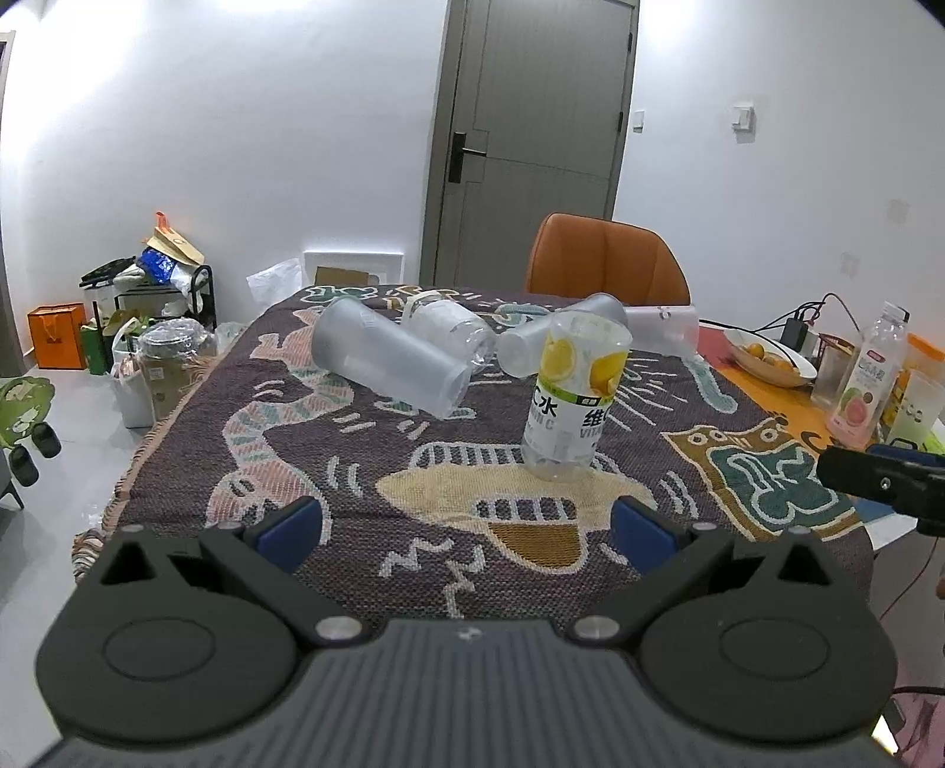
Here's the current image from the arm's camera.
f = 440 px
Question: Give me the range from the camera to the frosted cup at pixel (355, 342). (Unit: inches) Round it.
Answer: I'd estimate 16 inches.

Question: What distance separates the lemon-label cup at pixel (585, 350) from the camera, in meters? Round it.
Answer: The lemon-label cup at pixel (585, 350) sits about 0.29 meters away.

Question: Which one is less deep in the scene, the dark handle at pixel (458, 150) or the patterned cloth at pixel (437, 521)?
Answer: That's the patterned cloth.

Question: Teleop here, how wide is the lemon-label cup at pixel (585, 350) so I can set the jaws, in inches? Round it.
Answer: Something like 2 inches.

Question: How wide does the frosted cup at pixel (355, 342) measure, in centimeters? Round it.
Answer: Maybe 7 centimeters.

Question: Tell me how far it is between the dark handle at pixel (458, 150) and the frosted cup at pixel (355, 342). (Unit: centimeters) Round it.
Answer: approx 163 centimeters

